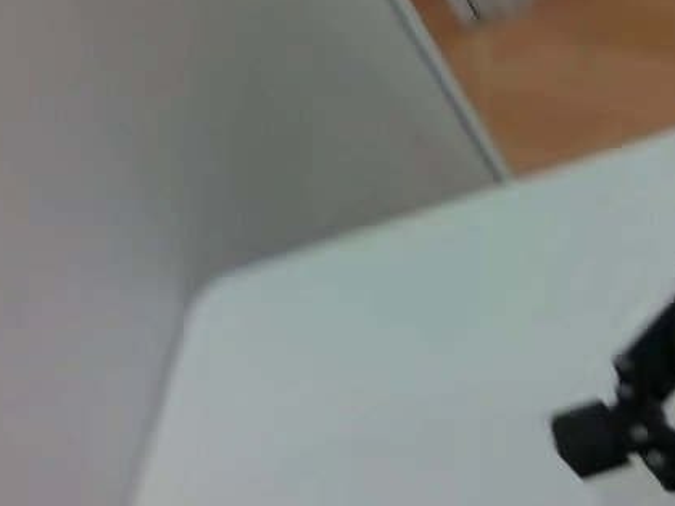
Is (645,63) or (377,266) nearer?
(377,266)

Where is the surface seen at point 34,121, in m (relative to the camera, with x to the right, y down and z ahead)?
(-0.180, -0.078, 0.581)

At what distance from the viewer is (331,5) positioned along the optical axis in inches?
42.56

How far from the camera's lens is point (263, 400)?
1.885 ft

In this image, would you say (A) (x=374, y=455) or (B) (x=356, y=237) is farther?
(B) (x=356, y=237)

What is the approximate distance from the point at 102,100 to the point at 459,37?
1665 mm

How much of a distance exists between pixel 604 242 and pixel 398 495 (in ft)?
0.55

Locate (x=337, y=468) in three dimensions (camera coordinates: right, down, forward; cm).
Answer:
(0.0, 11.0, 51.1)

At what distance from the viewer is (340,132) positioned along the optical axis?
0.99 m

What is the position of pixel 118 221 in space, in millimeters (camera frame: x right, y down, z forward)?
(-139, -20, 623)

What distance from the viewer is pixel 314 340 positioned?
586 mm

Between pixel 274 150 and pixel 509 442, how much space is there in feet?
1.45

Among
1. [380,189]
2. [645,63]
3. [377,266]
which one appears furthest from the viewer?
[645,63]

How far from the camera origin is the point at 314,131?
935 millimetres

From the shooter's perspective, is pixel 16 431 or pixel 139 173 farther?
pixel 139 173

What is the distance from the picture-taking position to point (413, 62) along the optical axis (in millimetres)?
1283

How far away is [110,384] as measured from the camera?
22.50 inches

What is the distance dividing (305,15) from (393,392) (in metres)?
0.58

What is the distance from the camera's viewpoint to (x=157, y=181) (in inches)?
26.56

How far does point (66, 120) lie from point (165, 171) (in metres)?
0.10

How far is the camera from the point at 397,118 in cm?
115.4

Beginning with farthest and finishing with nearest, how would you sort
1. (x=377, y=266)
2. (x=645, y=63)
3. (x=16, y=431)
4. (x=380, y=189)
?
(x=645, y=63) > (x=380, y=189) > (x=377, y=266) > (x=16, y=431)

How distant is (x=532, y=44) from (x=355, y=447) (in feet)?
5.45
